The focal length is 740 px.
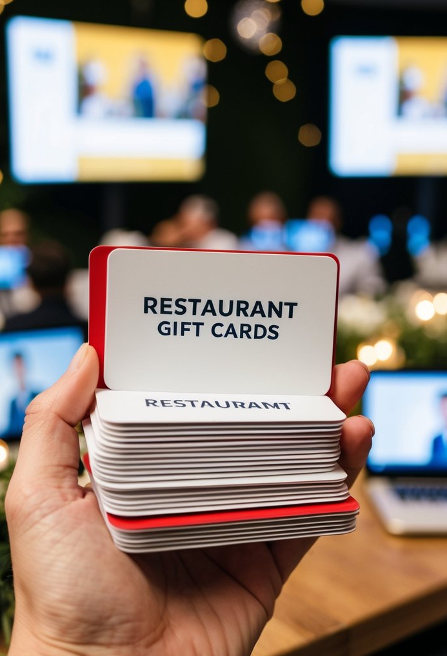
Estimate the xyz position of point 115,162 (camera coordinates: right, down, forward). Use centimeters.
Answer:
(-91, -140, 626)

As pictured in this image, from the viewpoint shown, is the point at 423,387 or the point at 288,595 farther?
the point at 423,387

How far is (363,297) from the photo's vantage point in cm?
286

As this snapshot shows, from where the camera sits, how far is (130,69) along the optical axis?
242 inches

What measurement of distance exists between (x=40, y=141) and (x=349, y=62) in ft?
9.32

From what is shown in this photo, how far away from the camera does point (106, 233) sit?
21.8ft

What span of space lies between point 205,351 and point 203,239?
4.48m

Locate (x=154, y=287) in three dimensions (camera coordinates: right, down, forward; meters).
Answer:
(-0.08, -0.05, 0.89)

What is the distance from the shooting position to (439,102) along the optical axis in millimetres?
6670

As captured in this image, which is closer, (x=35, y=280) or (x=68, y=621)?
(x=68, y=621)

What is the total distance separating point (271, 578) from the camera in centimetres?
103

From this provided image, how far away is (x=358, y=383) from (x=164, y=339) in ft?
0.85

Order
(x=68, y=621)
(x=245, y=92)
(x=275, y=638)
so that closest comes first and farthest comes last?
1. (x=68, y=621)
2. (x=275, y=638)
3. (x=245, y=92)

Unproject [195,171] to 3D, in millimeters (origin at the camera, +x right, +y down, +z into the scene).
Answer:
(-259, -1427, 6747)

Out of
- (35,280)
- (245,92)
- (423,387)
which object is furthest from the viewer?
(245,92)

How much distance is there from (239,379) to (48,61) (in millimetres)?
5419

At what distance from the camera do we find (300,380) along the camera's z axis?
94 cm

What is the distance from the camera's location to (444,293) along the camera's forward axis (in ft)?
9.45

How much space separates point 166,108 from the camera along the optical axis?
20.6 ft

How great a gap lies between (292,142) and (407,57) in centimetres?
156

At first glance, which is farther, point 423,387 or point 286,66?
point 286,66

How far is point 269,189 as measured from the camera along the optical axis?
7.73 meters

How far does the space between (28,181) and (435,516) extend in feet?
16.4
